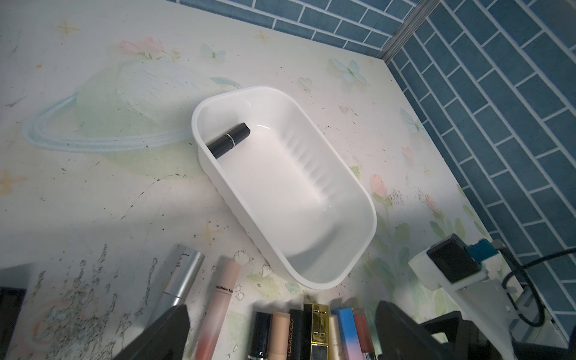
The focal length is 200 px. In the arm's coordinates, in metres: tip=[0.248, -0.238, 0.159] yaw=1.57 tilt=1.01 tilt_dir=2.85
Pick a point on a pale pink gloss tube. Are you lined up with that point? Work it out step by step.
Pale pink gloss tube: pixel (213, 323)
Going straight down, the gripper lands at: (224, 306)
Gap right in the picture ≈ -0.009 m
Gap up in the picture ≈ -0.014 m
Picture right, in the arm's axes = (cos(yaw), sin(yaw)) = (cos(1.57), sin(1.57)) = (0.001, 1.000)
Picture up, in the arm's axes = (-sin(yaw), cos(yaw)) = (-1.000, 0.001)
Move = gap right * picture right + gap up * picture up = -0.009 * (0.001, 1.000) + (-0.014) * (-1.000, 0.001) = (0.014, -0.009) m
New position = tip + move = (0.248, -0.238) + (0.014, -0.009) = (0.262, -0.247) m
Distance to move = sqrt(0.014^2 + (-0.009)^2) = 0.017 m
Lined up (within 0.02 m)? 0.017 < 0.02, so yes
